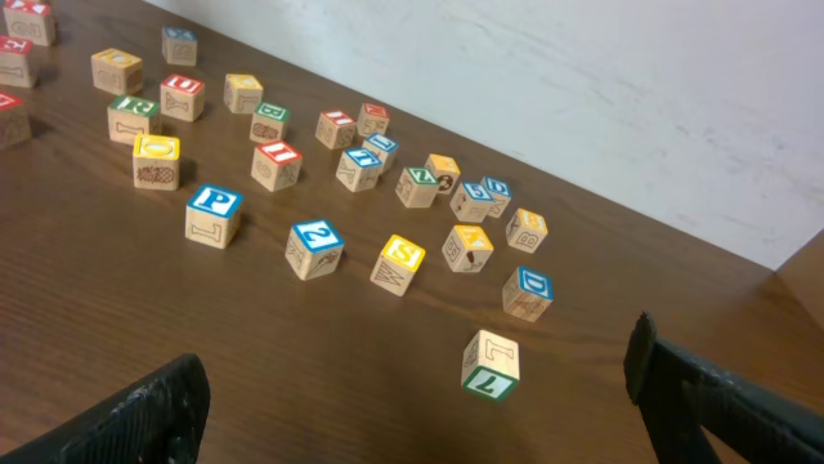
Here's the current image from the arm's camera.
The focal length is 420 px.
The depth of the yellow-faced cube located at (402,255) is thirty-two centimetres.
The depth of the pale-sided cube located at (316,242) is thirty centimetres.
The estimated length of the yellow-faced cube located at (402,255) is four centimetres.
